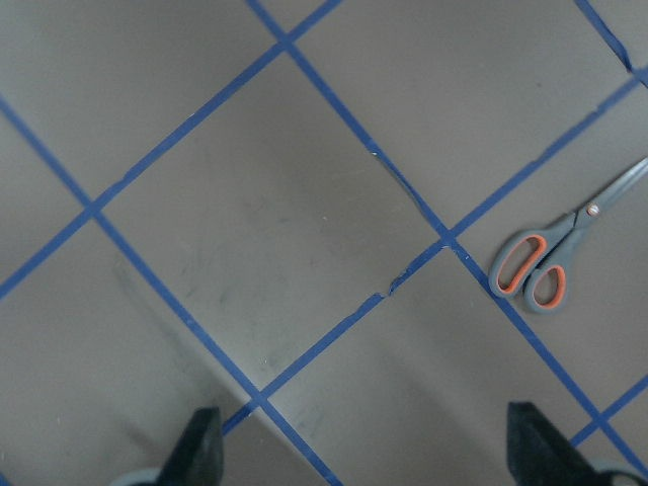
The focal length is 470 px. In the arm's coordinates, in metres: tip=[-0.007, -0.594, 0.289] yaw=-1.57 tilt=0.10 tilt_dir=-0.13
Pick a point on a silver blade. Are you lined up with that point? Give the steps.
Silver blade: at (605, 197)
Spot straight below the gripper: (337, 304)
Offset right in the picture ≈ 0.258 m
Offset up in the picture ≈ 0.098 m
Picture right, in the arm's axes = (cos(yaw), sin(yaw)) = (cos(-1.57), sin(-1.57)) = (0.001, -1.000)
Picture up, in the arm's axes = (-sin(yaw), cos(yaw)) = (1.000, 0.001)
Move = offset right * picture right + offset up * picture up = 0.258 * (0.001, -1.000) + 0.098 * (1.000, 0.001) = (0.098, -0.258) m
Target = tip + move = (-0.007, -0.594) + (0.098, -0.258) = (0.091, -0.852) m
Length of the move = sqrt(0.098^2 + (-0.258)^2) = 0.276 m
Lined up (within 0.02 m)? 0.276 >= 0.02, so no
